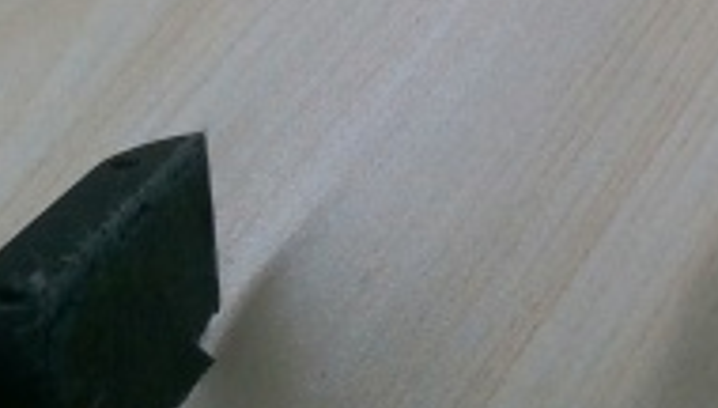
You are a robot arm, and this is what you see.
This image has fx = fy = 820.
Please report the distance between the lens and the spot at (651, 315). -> That's 109 millimetres.
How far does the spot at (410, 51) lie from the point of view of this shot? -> The spot at (410, 51) sits about 128 millimetres away.
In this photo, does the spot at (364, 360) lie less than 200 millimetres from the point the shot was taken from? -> Yep.
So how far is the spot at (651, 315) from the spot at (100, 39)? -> They're about 93 millimetres apart.
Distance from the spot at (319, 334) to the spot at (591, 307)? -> About 37 millimetres apart.
